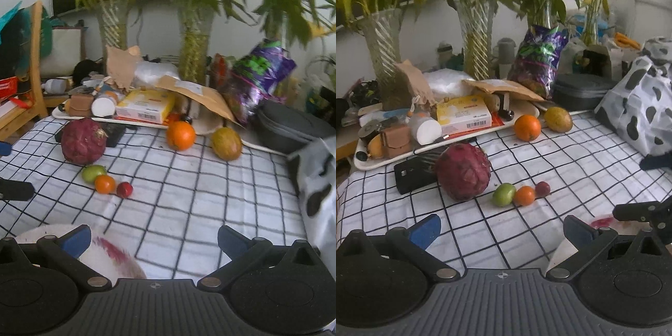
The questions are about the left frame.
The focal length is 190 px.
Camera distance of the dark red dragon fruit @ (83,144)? 11 inches
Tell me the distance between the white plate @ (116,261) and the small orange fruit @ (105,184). 5 inches
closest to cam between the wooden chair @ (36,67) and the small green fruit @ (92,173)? The small green fruit
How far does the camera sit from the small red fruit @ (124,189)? 10 inches
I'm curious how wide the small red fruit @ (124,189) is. 1 inch
